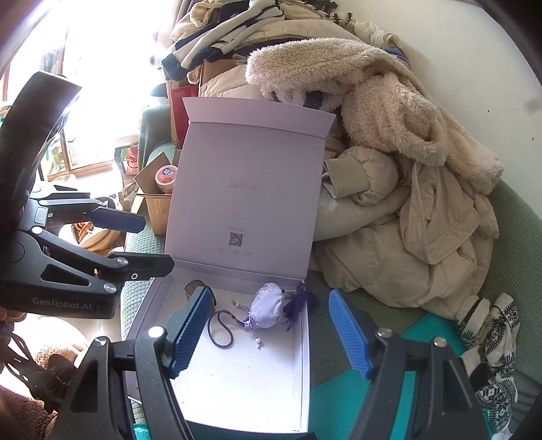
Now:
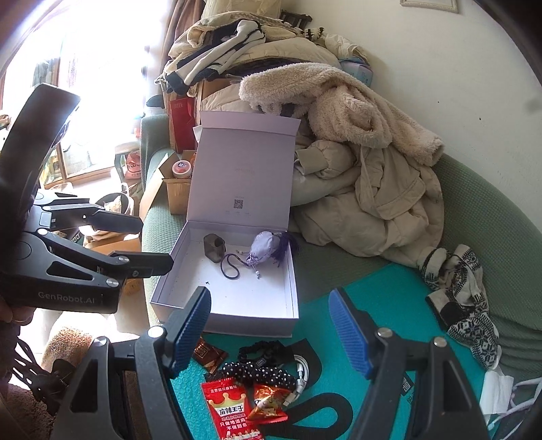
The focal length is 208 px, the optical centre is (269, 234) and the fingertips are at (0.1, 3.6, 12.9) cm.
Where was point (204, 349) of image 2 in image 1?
out of view
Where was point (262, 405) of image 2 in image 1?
out of view
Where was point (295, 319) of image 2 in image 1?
[302, 430]
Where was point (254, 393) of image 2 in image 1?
out of view
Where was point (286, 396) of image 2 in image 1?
out of view
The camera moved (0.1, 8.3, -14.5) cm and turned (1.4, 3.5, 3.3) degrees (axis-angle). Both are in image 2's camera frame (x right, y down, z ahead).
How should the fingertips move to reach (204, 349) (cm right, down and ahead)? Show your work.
Match in image 1: out of view, so can't triangulate
Depth ≈ 26.1 cm
Right of the camera ≈ -9.4 cm
Down from the camera ≈ 16.9 cm
Offset = (right, down, depth) - fingertips = (-9.4, 16.9, 26.1) - (0.1, 3.6, 12.9) = (-9.5, 13.3, 13.2) cm
If I closed now, would that point be between the fingertips? no
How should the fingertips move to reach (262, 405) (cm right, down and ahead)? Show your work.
Match in image 1: out of view, so can't triangulate
Depth ≈ 19.2 cm
Right of the camera ≈ -0.8 cm
Down from the camera ≈ 21.3 cm
Offset = (right, down, depth) - fingertips = (-0.8, 21.3, 19.2) - (0.1, 3.6, 12.9) = (-0.9, 17.7, 6.3) cm
If I closed now, would that point be between the fingertips? no
